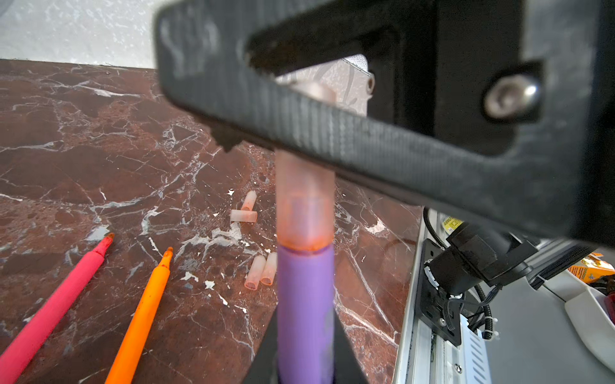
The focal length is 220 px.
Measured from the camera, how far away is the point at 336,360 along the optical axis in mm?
65

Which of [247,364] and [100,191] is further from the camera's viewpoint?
[100,191]

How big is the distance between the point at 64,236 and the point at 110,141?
0.158 metres

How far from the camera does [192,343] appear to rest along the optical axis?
195 mm

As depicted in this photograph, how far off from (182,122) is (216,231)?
25.1 cm

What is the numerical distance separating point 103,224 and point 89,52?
430 mm

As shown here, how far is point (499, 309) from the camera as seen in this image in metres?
0.412

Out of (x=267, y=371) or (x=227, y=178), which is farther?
(x=227, y=178)

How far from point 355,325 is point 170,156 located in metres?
0.356

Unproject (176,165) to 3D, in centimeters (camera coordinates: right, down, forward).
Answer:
(-20.2, -3.7, 33.6)

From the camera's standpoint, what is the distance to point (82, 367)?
0.160 metres

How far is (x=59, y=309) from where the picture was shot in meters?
0.168

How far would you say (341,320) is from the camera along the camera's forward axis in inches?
10.62

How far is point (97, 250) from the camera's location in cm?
20.4

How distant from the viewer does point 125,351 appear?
16.6 centimetres

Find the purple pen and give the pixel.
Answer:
(305, 299)

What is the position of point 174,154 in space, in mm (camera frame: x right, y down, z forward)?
(-214, -56, 350)

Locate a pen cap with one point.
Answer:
[304, 199]

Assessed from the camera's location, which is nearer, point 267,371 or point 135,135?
point 267,371
